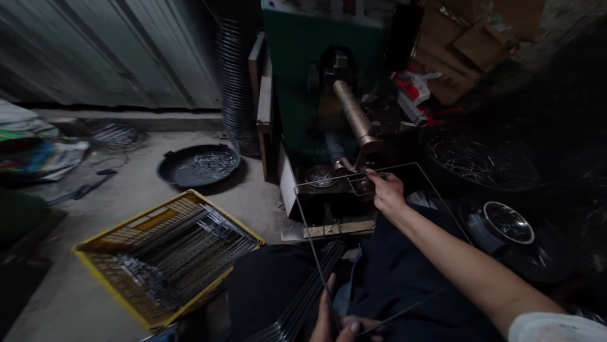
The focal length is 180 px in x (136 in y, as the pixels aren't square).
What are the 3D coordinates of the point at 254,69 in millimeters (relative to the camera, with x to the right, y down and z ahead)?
(-122, -351, 491)

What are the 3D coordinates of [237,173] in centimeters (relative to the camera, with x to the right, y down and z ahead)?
(-40.3, 1.6, 130.8)

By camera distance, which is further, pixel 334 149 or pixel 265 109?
pixel 334 149

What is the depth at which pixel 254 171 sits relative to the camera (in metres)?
1.248

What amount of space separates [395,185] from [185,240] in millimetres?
1015

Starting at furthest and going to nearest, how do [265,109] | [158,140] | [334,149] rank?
[158,140] → [334,149] → [265,109]

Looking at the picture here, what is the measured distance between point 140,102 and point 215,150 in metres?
0.528

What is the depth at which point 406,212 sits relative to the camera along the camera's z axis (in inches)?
11.74

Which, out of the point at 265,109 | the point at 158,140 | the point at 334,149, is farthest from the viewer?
the point at 158,140

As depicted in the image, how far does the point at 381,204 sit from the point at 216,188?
130.8cm

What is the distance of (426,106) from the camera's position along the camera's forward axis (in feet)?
2.498

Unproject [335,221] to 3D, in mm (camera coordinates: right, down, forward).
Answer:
(163, 322, 873)

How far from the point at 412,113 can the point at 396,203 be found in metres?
0.316

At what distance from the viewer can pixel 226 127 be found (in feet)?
3.616

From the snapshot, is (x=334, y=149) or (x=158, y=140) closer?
(x=334, y=149)

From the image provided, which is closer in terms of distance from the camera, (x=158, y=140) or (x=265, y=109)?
(x=265, y=109)

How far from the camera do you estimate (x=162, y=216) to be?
0.982 m

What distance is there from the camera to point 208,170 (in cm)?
127.6

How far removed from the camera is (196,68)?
106.1cm

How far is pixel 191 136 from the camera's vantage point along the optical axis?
145.9cm

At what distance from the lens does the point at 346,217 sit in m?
1.030

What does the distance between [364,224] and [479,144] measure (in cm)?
68.9

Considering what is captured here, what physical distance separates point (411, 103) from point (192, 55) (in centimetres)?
113.4
